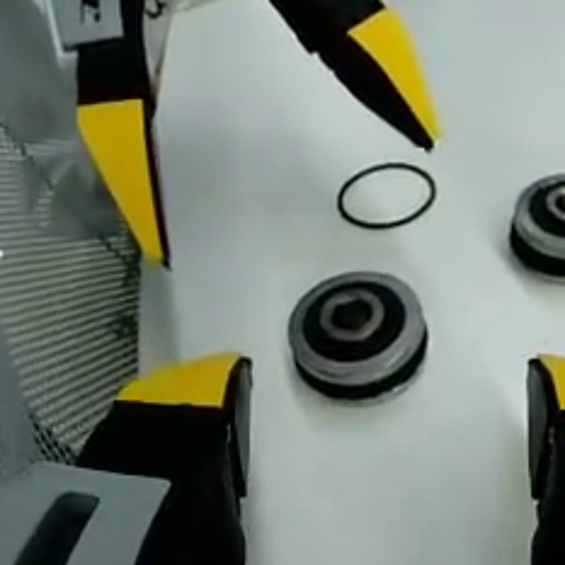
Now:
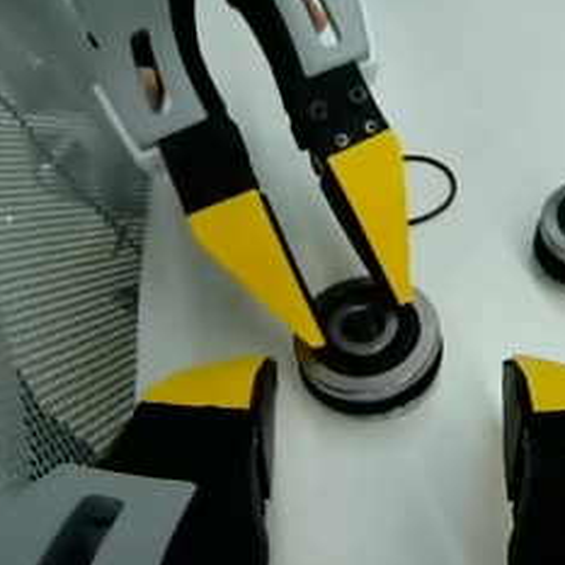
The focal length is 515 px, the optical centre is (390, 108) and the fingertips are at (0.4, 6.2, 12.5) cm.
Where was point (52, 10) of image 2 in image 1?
[46, 41]
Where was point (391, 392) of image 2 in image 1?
[377, 376]
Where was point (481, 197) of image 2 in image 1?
[458, 196]
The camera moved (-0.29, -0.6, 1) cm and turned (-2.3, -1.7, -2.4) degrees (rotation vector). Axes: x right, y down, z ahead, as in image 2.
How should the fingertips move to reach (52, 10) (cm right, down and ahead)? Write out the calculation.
Same point in image 1: (46, 41)
Lens distortion: too large to triangulate
Depth ~ 25.3 cm
Right of the camera ~ -20.0 cm
Down from the camera ~ -5.8 cm
Offset = (right, down, depth) - fingertips = (-20.0, -5.8, 25.3) - (0.4, 6.2, 12.5) = (-20.4, -12.0, 12.8) cm
Would closing now pinch that exact spot? no
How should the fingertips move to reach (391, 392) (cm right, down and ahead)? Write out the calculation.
Same point in image 1: (377, 376)
Lens distortion: too large to triangulate
Depth ~ 11.9 cm
Right of the camera ~ 0.0 cm
Down from the camera ~ 7.4 cm
Offset = (right, down, depth) - fingertips = (0.0, 7.4, 11.9) - (0.4, 6.2, 12.5) = (-0.4, 1.2, -0.6) cm
Would closing now pinch that exact spot? maybe
